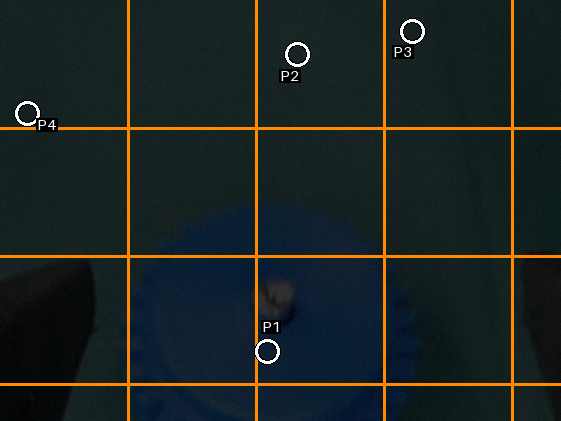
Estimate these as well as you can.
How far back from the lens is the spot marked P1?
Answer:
Roughly 0.366 m
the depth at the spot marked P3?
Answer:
Roughly 0.484 m
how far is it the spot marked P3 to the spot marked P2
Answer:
Roughly 0.047 m
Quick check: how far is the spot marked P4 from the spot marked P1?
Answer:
Roughly 0.143 m
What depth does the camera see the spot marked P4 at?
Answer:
Roughly 0.451 m
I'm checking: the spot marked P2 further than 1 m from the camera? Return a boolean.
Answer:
False
